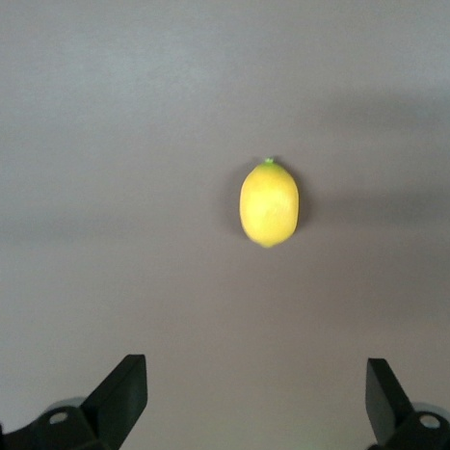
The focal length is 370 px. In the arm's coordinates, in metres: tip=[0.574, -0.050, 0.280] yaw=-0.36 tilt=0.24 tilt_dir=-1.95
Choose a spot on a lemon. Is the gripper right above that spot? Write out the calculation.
Lemon: pixel (269, 203)
Going straight down, the gripper lands at: (270, 222)
Offset right in the picture ≈ -0.001 m
Offset up in the picture ≈ 0.020 m
Picture right, in the arm's axes = (cos(yaw), sin(yaw)) = (cos(-0.36), sin(-0.36)) = (0.936, -0.352)
Picture up, in the arm's axes = (-sin(yaw), cos(yaw)) = (0.352, 0.936)
Move = offset right * picture right + offset up * picture up = -0.001 * (0.936, -0.352) + 0.020 * (0.352, 0.936) = (0.006, 0.019) m
Goal = tip + move = (0.574, -0.050) + (0.006, 0.019) = (0.580, -0.031) m
Length of the move = sqrt(0.006^2 + 0.019^2) = 0.01992 m
Lined up (within 0.02 m)? 0.01992 < 0.02, so yes
